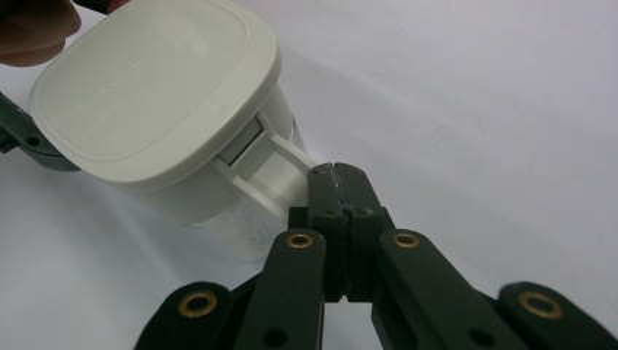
Find the distance between point (611, 181) and the camera.
[A] 342 mm [B] 162 mm
B
What distance is point (601, 101) from the camera at?
[A] 291 mm [B] 184 mm [C] 117 mm
B
Is it point (411, 96) or point (270, 150) that's farther from the camera?
[A] point (270, 150) [B] point (411, 96)
B
is the camera less than 200 mm away from point (290, 248)
[A] No [B] Yes
B
Is point (134, 296) at a shallower depth than point (203, 82)?
[A] No [B] Yes
A
